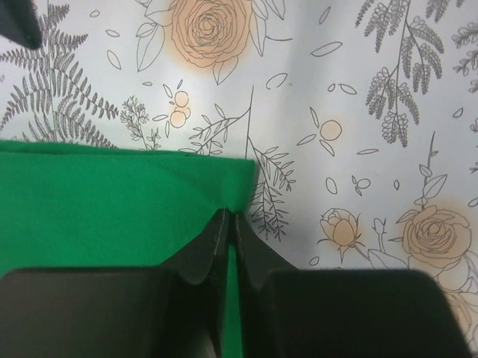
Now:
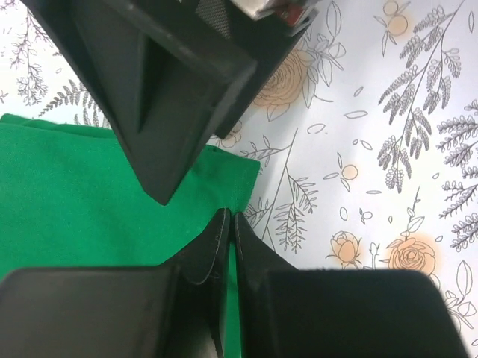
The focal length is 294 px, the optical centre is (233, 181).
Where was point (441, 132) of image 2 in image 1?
[459, 45]
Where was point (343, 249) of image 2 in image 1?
[337, 230]
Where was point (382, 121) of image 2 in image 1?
[364, 50]
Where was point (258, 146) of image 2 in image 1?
[212, 118]
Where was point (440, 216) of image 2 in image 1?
[472, 171]
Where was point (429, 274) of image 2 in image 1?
[464, 253]
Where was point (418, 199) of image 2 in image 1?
[434, 151]
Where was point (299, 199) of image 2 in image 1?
[272, 175]
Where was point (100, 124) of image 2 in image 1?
[52, 128]
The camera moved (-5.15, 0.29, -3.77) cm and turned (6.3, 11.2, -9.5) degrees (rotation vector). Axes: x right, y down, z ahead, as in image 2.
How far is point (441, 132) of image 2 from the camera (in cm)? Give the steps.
Match in image 1: (459, 45)
Lens distortion: small
With the camera's turn undone = (459, 45) rotated by (-6.3, -11.2, 9.5) degrees = (386, 124)
Parallax in x = 386 - 441 = -55 px
Pixels from centre = 386 - 233 = 153 px
Depth = (focal length × move right - pixels from centre × move ahead) / parallax = (294 × (-5.15) - 153 × (-3.77)) / (-55) = (-1514.1 - (-576.81)) / (-55) = -937.29 / (-55) = 17.0 cm
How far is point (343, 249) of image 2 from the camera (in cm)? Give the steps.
Match in image 1: (337, 230)
Lens distortion: small
With the camera's turn undone = (337, 230) rotated by (-6.3, -11.2, 9.5) degrees = (266, 273)
Parallax in x = 266 - 343 = -77 px
Pixels from centre = 266 - 233 = 33 px
Depth = (focal length × move right - pixels from centre × move ahead) / parallax = (294 × (-5.15) - 33 × (-3.77)) / (-77) = (-1514.1 - (-124.41)) / (-77) = -1389.69 / (-77) = 18.0 cm
